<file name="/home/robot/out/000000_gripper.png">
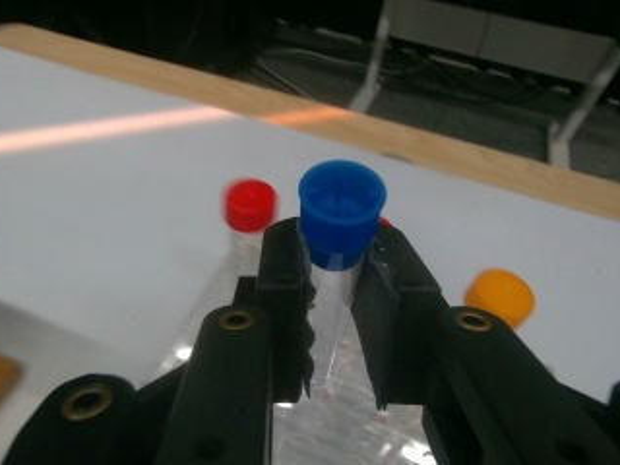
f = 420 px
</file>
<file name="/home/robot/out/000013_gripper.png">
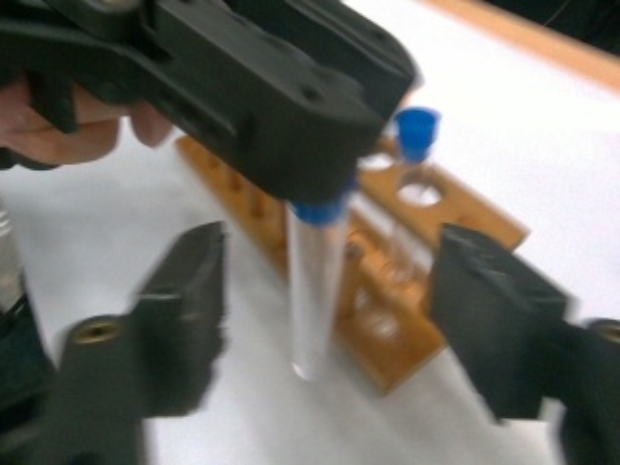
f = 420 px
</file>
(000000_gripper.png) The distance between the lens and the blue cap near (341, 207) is 7 cm.
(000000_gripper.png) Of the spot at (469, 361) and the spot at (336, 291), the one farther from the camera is the spot at (336, 291).
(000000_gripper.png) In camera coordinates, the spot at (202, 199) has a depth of 33 cm.
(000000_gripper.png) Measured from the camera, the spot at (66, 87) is 42 cm away.
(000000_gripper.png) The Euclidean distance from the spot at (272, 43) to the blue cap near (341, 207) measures 213 cm.
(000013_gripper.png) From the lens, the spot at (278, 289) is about 26 cm away.
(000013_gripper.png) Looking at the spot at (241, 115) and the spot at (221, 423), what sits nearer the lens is the spot at (241, 115).
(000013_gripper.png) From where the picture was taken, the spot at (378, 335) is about 22 cm away.
